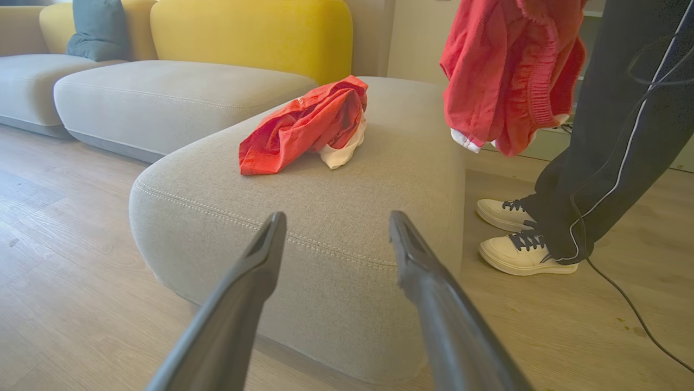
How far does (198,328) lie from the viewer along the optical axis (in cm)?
6.1

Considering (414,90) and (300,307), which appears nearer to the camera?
(300,307)

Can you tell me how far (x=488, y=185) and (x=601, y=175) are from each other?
0.637 metres

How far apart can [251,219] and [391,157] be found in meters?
0.257

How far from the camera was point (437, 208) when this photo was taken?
0.392 meters

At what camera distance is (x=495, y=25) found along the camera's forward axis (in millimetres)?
210

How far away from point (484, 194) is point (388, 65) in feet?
3.012

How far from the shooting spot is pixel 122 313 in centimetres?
59.4

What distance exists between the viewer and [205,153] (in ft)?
1.562

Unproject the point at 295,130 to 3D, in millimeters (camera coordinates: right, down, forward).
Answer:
(-74, -87, 403)

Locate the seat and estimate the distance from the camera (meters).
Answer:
(325, 217), 0.350 meters

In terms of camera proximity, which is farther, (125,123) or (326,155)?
(125,123)

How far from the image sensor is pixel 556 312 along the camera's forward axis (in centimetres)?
65.2

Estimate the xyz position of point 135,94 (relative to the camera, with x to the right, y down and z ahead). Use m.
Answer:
(-0.755, -0.338, 0.933)

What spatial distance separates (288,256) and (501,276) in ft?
2.249

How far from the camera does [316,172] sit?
41.8cm

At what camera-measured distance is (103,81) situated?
1020 millimetres

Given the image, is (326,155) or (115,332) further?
(115,332)
